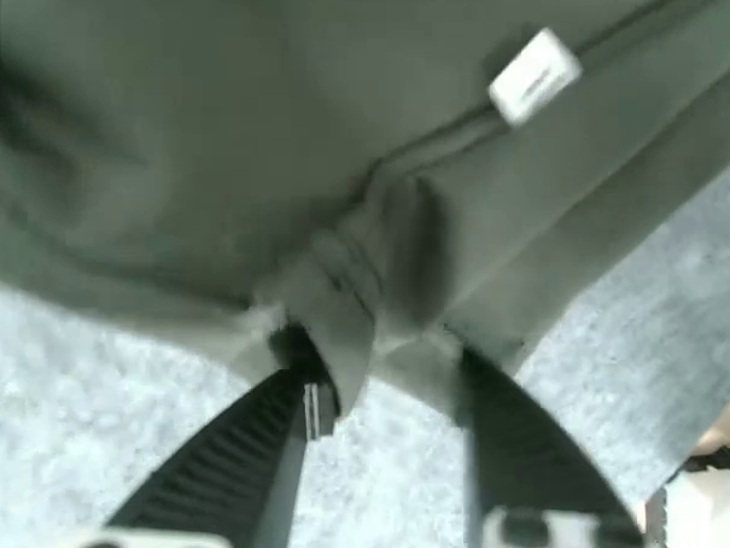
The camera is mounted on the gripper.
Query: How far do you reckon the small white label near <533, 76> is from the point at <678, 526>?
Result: 7.9 in
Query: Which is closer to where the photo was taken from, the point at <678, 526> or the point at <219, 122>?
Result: the point at <219, 122>
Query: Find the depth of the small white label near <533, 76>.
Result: 4.6 in
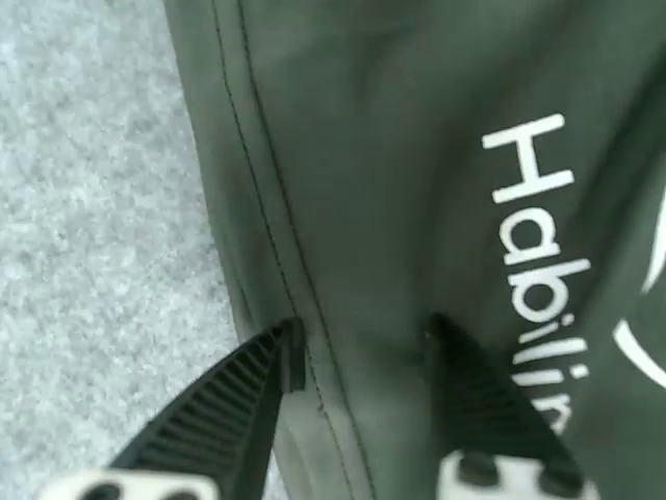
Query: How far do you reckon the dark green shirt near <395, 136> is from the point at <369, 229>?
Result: 0.9 in
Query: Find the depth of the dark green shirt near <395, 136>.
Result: 4.4 in
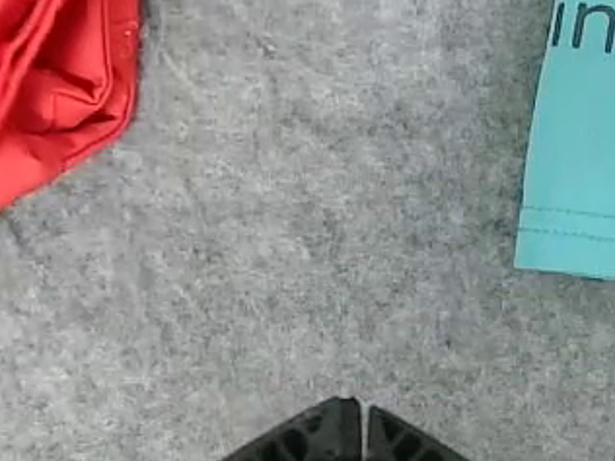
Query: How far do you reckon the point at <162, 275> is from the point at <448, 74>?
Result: 4.2 in
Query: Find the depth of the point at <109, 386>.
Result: 10.9 in
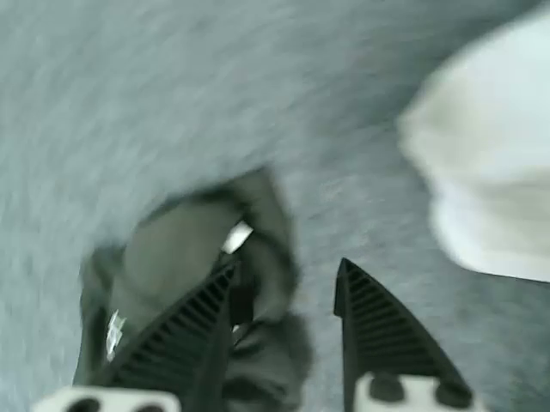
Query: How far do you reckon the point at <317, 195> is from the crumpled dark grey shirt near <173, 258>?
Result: 3.9 in
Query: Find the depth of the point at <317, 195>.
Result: 10.0 in
